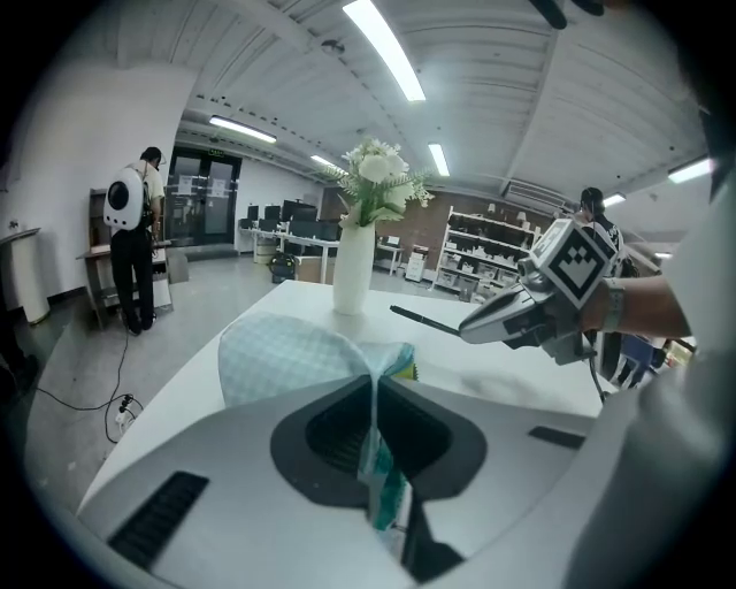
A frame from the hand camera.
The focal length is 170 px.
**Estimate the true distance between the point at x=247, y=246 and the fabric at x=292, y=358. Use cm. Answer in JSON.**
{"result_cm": 520.2}

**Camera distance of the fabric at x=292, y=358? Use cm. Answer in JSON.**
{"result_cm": 12.4}

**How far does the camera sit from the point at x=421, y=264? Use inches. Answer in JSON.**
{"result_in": 163.2}

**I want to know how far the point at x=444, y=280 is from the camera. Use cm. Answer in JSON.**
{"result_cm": 392.5}

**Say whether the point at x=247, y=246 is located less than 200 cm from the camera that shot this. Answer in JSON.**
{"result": false}

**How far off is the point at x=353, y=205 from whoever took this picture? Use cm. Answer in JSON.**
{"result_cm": 26.5}

